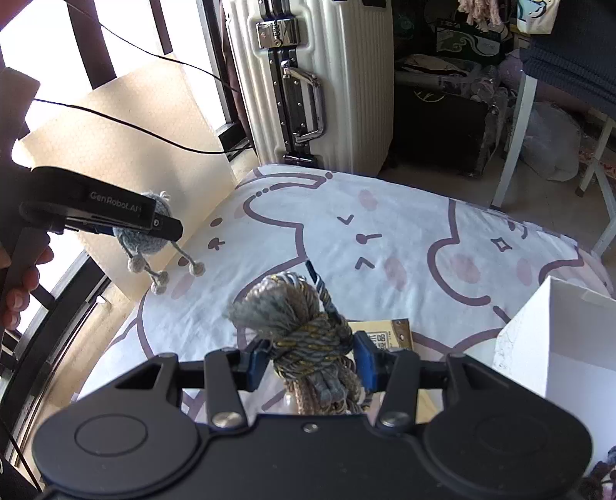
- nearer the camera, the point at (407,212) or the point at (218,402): the point at (218,402)
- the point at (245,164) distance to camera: 669 mm
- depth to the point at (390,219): 402 mm
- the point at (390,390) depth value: 67 mm
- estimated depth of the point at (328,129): 456 mm
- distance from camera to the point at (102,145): 296 mm
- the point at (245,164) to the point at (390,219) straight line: 429 mm
